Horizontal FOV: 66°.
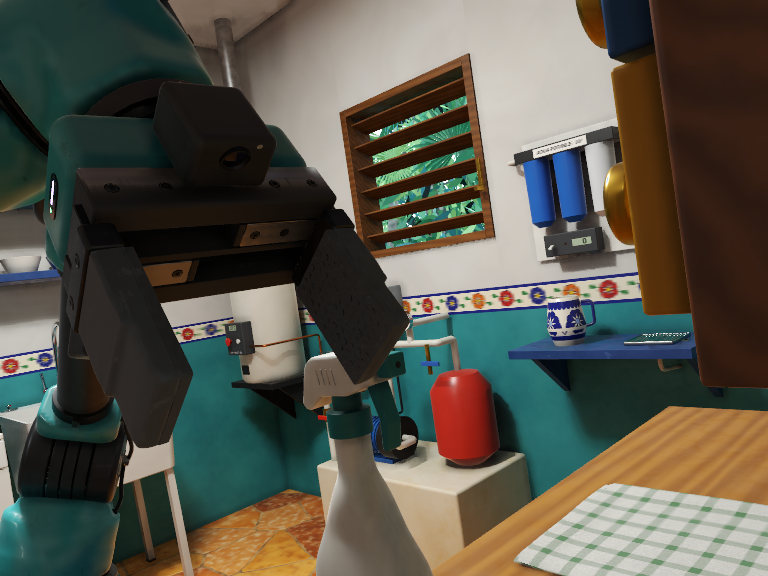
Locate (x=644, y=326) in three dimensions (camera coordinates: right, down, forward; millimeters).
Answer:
(880, 130, 2017)

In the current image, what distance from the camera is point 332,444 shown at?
267.2 centimetres

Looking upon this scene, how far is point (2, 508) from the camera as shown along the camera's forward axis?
2.12 m

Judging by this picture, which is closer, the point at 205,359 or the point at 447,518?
the point at 447,518

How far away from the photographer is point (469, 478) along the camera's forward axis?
2216 mm

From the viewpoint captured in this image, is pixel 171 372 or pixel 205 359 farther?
pixel 205 359

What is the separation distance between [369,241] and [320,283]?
2720 mm

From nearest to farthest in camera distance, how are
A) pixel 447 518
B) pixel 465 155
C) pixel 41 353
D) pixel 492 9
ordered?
pixel 447 518 → pixel 492 9 → pixel 41 353 → pixel 465 155

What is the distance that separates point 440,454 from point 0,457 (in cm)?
161.0

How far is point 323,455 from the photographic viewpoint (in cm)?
337.9

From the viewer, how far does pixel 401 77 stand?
264.7cm

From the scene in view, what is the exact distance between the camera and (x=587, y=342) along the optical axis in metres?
2.00

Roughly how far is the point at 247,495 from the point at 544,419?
6.373 ft

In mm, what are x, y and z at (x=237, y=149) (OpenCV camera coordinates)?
(-50, -48, 206)

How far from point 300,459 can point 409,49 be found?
2.34m

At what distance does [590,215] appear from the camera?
209.0 centimetres

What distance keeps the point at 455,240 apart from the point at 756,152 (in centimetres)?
237.4

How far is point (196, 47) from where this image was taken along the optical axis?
3490 millimetres

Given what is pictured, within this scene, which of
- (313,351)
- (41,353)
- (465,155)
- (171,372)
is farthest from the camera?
(465,155)

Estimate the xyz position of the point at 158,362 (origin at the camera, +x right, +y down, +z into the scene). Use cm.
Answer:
(-6.2, 2.1, 16.4)

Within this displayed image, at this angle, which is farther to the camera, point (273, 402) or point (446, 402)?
point (273, 402)

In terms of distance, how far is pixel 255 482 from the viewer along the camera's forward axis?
350.9 centimetres

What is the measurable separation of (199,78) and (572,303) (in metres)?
1.87
